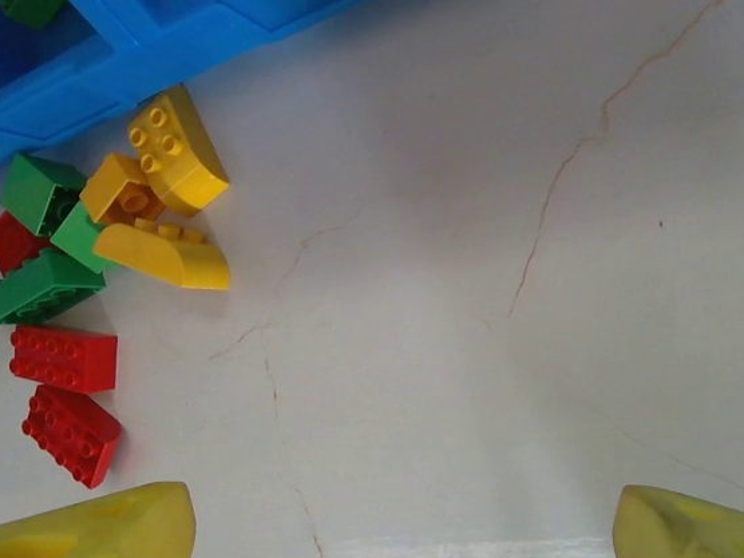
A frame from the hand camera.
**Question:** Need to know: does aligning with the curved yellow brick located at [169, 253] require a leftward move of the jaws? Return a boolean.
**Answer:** True

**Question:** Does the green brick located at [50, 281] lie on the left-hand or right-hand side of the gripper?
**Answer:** Left

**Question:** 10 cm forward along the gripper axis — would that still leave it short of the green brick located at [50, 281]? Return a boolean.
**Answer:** True

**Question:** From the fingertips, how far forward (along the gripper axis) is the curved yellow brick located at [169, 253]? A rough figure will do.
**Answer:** 16 cm

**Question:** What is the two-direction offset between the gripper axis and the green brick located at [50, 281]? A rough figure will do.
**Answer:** 19 cm to the left, 3 cm down

